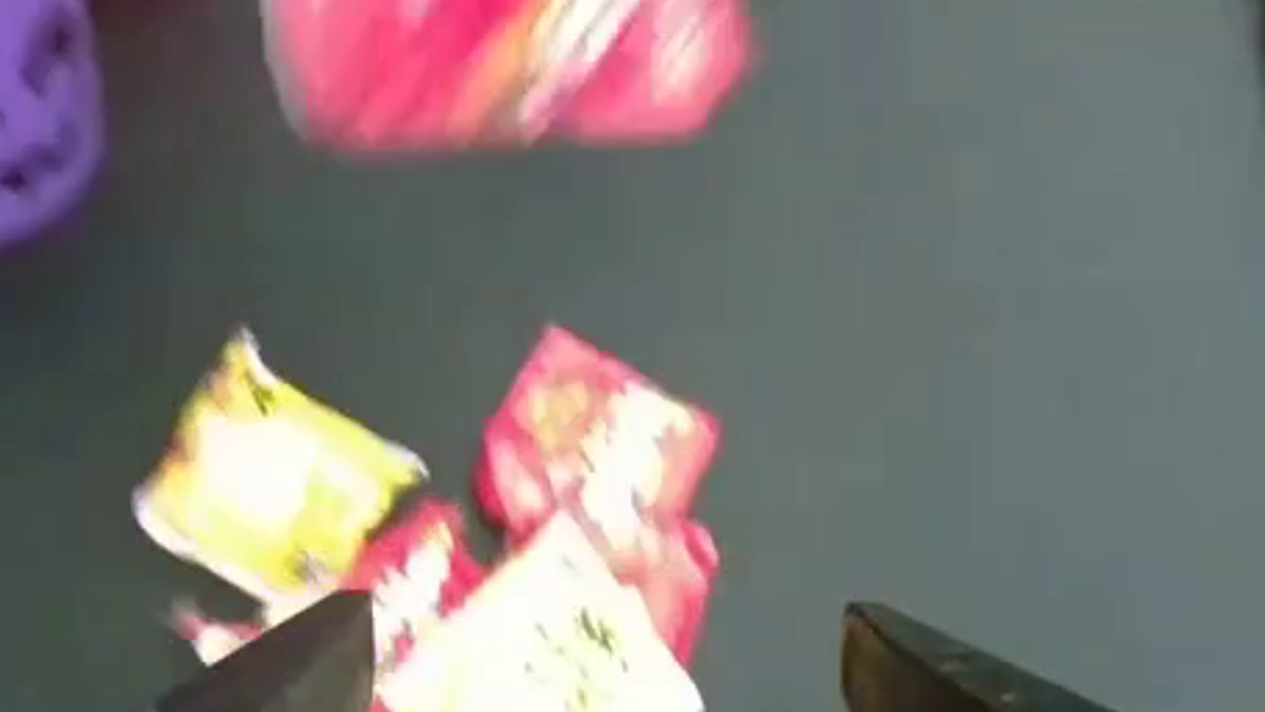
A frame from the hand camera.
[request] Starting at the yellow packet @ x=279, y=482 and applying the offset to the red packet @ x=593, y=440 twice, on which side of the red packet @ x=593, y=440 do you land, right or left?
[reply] right
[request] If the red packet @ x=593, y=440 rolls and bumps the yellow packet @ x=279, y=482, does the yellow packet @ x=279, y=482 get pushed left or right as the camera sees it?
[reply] left
